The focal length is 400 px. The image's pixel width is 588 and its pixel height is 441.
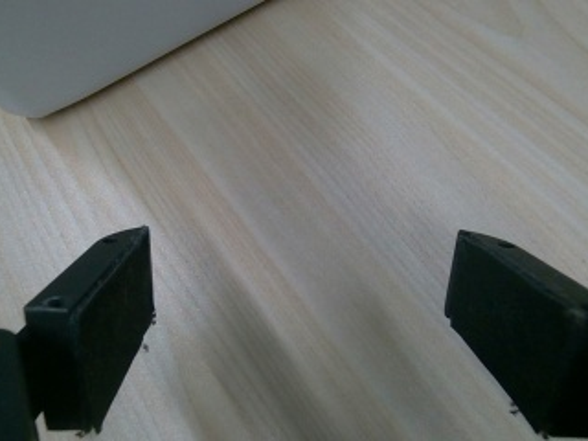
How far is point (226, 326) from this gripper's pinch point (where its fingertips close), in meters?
0.038

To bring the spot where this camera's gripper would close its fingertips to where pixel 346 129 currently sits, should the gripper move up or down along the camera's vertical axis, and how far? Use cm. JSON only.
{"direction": "up", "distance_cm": 4.0}

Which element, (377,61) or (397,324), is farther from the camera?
(377,61)

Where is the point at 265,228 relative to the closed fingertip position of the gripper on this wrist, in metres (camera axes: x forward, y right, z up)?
(0.026, -0.009, 0.004)

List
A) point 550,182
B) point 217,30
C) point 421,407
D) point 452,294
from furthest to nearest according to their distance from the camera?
point 217,30
point 550,182
point 421,407
point 452,294

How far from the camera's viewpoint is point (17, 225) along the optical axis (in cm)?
13.8

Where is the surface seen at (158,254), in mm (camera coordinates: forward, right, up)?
(135, -47, -12)

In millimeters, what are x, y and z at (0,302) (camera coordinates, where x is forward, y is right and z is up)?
(129, -101, -28)

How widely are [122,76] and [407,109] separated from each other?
11.0cm

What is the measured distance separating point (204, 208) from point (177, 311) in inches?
1.45

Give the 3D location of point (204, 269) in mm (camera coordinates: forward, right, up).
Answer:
(134, -30, -17)

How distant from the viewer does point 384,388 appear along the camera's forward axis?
12.3cm

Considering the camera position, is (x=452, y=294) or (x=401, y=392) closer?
(x=452, y=294)

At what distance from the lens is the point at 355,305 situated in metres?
0.131

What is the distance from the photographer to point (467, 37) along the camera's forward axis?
6.48 inches

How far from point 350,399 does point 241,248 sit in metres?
0.058

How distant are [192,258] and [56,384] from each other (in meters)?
0.076

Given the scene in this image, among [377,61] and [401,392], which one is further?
[377,61]

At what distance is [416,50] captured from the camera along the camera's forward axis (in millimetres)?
162

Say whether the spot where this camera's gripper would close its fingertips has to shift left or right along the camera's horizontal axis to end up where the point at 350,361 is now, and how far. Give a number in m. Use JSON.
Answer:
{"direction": "right", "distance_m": 0.018}

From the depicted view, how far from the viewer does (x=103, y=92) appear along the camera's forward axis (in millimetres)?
156

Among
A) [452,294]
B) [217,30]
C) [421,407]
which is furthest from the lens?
[217,30]

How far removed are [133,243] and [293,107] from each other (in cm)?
9.2

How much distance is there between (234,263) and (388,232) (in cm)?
5.3

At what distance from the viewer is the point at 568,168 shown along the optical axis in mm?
147

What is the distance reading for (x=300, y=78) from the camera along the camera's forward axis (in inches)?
6.23

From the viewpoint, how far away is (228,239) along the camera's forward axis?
0.137 metres
